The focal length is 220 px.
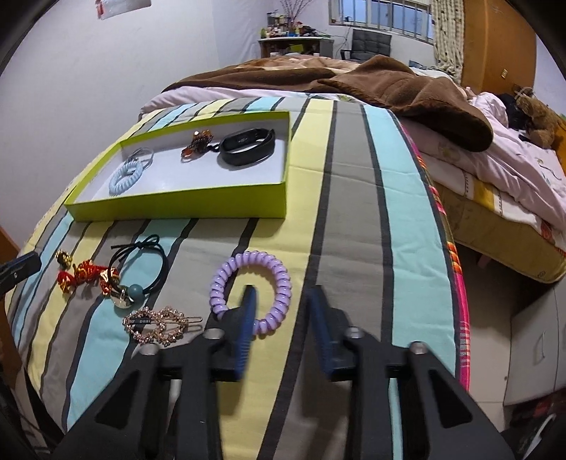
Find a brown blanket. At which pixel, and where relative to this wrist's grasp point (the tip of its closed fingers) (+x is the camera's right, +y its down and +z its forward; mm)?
(407, 88), offset (333, -431, 275)

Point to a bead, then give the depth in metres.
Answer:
(136, 292), 0.124 metres

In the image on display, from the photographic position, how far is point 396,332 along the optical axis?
0.347 feet

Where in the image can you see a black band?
(248, 147)

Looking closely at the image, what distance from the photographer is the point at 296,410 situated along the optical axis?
85 millimetres

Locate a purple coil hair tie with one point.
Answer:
(226, 276)

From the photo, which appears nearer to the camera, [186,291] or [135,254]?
[186,291]

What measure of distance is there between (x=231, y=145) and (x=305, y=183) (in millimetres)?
106

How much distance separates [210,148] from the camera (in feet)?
0.796

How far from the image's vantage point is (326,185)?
191mm

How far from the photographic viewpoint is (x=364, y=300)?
0.398 feet

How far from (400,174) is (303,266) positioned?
0.478 feet

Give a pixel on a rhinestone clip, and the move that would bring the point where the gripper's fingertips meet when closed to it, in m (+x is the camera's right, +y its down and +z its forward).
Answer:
(159,326), offset (-0.080, 0.021, -0.012)

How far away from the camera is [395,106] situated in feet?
1.405

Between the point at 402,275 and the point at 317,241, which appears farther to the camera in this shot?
the point at 317,241

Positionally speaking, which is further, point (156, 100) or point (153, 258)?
point (156, 100)

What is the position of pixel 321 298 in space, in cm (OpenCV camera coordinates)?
(2.0, 3.0, 10.5)

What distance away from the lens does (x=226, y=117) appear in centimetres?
24.2

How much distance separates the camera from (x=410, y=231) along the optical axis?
14.8 centimetres

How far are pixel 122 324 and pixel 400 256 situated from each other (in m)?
0.205

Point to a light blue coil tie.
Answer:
(126, 179)

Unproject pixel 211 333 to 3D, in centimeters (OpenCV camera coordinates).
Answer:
(-2.8, 3.8, 7.7)

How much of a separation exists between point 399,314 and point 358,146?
20.0 centimetres
